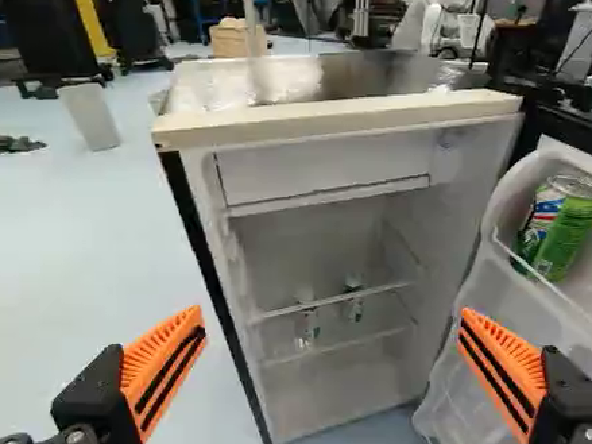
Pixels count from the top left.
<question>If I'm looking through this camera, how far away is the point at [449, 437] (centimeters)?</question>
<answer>From where the picture was taken, the point at [449, 437] is about 63.9 centimeters away.</answer>
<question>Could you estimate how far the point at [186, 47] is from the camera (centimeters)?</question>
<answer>In this image, the depth of the point at [186, 47] is roughly 635.6 centimeters.</answer>
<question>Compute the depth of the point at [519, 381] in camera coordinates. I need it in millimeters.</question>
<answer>The estimated depth of the point at [519, 381] from the camera is 111 millimeters.</answer>
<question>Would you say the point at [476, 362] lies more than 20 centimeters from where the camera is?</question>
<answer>Nope</answer>
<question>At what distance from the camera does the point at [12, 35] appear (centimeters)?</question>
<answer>The camera sees the point at [12, 35] at a depth of 354.4 centimeters.</answer>
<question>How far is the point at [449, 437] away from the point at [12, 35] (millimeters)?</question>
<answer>The distance of the point at [449, 437] from the point at [12, 35] is about 4807 millimeters.</answer>
